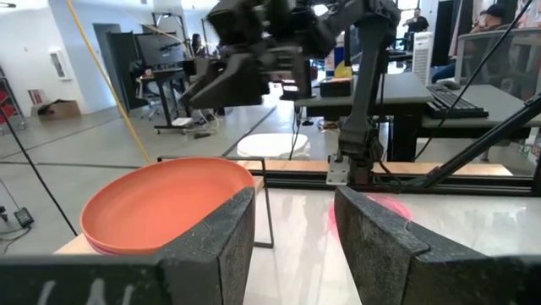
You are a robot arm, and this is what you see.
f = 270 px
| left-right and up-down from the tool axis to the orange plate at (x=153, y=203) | Left: 168mm; down: 127mm |
